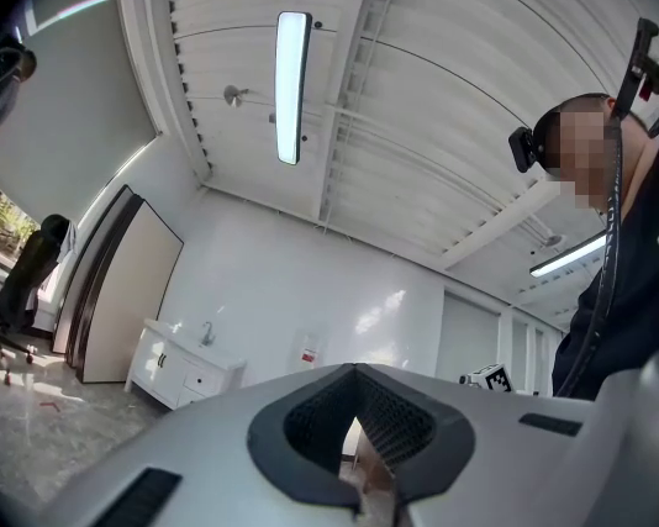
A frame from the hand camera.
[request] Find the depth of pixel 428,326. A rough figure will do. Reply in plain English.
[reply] The range from the camera to pixel 428,326 is 226 centimetres.
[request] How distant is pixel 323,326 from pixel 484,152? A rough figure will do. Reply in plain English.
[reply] As the crow flies, pixel 484,152 to pixel 323,326 is 240 centimetres.
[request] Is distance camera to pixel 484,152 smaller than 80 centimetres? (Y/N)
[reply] N
